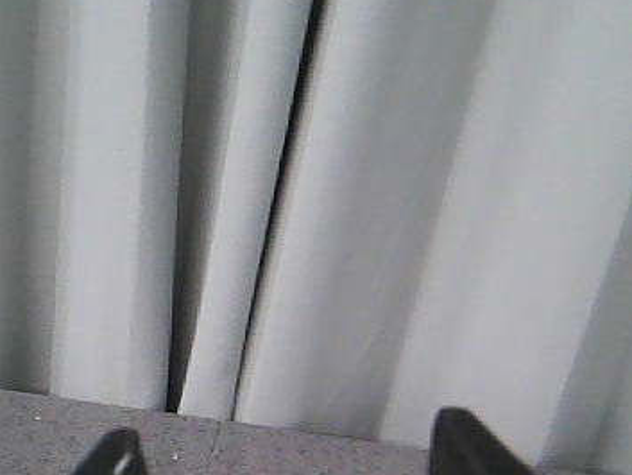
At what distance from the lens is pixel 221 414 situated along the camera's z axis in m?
0.672

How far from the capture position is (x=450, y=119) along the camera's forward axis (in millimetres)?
614

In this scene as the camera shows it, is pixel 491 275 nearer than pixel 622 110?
No

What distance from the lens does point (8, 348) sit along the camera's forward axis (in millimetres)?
684

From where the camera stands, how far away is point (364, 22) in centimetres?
55.2

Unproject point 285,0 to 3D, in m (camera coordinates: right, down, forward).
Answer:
(-0.019, -0.146, 0.548)

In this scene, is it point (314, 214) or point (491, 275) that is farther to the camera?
point (491, 275)

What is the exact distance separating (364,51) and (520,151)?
0.132 meters

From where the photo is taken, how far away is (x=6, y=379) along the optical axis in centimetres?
69.1

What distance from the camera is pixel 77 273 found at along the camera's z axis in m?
0.641

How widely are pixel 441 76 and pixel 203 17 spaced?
0.537 ft

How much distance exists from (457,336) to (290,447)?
0.495 feet

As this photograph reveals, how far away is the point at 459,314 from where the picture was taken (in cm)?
66.7

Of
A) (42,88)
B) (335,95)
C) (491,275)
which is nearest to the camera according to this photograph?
(335,95)

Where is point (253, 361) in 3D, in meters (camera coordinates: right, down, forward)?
(-0.047, 0.092, 0.654)

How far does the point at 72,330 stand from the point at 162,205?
0.442ft

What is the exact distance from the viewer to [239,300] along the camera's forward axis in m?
0.631

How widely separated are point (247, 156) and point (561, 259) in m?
0.228

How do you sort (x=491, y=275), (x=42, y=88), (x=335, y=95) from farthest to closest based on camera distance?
(x=491, y=275), (x=42, y=88), (x=335, y=95)

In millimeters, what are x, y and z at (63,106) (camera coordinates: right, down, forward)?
(-173, -90, 600)

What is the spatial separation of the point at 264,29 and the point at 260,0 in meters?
0.017

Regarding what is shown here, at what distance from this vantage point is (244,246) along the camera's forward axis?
24.07 inches
